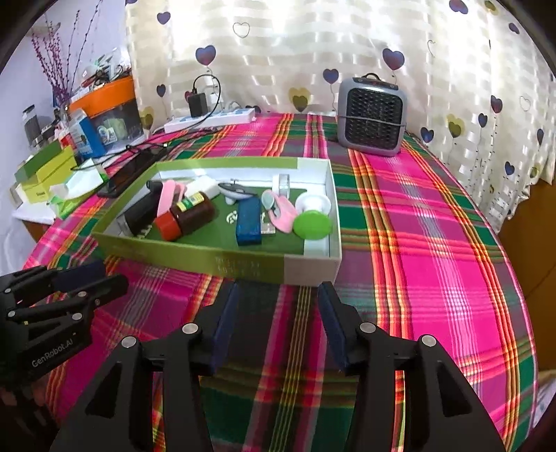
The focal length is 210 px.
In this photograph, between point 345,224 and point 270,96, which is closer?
point 345,224

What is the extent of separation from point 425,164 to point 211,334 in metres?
0.422

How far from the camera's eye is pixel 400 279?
155mm

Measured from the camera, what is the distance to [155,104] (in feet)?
1.589

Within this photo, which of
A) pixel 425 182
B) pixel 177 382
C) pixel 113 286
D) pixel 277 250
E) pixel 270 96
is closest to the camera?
pixel 177 382

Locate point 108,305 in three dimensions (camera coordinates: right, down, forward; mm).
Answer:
(-153, 66, 142)

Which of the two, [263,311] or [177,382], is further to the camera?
[263,311]

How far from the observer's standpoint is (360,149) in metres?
0.321

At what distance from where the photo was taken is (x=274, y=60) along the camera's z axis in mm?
425

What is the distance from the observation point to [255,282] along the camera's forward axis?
16.3cm

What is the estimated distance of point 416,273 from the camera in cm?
15.7

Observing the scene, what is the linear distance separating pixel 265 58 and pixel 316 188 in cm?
44.5

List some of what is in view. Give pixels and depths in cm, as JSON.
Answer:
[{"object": "green disc", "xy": [311, 225], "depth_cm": 17.7}, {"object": "blue block", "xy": [248, 220], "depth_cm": 18.8}, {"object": "white power strip", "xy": [208, 120], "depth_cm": 47.0}, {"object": "grey fan heater", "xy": [371, 116], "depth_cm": 27.9}, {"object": "red cap", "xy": [168, 226], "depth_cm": 17.9}, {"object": "shallow green box", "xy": [195, 256], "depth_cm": 14.9}]

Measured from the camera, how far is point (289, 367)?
0.115 meters

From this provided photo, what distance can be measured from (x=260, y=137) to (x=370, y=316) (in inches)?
14.45

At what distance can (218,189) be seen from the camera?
21.6cm

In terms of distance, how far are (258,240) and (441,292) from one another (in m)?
0.171

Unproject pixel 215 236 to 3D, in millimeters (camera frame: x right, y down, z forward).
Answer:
(-57, 3, 197)
